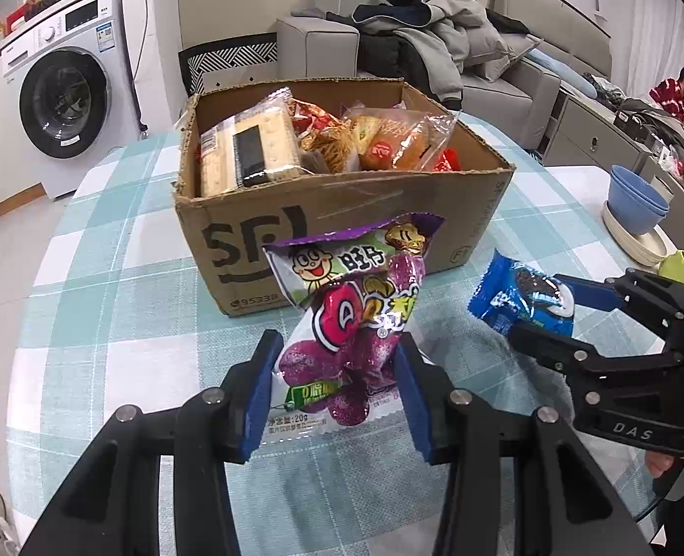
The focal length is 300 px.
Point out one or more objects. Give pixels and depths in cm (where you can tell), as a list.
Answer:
- open cardboard box (345, 228)
- purple candy bag (350, 326): 11.5 cm

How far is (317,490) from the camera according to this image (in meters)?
0.143

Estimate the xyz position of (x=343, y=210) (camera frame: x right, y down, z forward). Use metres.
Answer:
(0.001, -0.034, 0.153)

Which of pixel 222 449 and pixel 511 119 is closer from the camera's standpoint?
pixel 222 449

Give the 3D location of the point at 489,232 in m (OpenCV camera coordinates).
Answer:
(0.152, -0.045, 0.286)

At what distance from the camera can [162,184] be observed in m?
0.296

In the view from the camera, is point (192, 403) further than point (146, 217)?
No

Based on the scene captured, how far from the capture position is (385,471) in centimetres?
15.2

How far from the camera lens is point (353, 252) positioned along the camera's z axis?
0.387 feet

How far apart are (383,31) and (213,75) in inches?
40.47

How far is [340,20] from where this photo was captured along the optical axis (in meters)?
0.971

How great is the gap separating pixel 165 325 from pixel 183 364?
3.6 cm

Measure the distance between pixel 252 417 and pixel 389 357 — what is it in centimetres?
5.9

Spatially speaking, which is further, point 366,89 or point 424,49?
point 424,49

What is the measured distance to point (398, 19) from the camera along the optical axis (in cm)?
91.7

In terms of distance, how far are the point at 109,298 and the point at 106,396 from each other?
0.088m

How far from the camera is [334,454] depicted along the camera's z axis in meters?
0.157

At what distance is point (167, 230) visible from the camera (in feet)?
0.831
